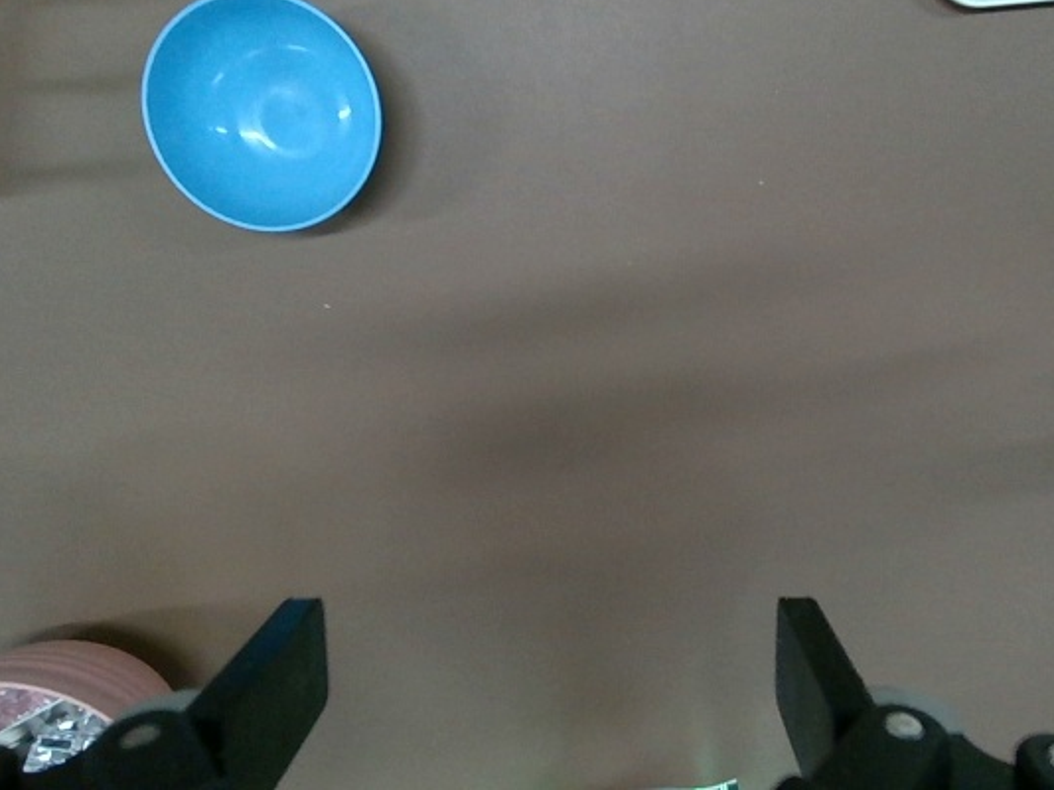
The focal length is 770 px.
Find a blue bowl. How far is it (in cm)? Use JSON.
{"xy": [261, 103], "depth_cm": 47.8}
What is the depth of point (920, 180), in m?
0.52
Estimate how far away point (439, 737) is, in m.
0.61
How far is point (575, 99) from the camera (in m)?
0.50
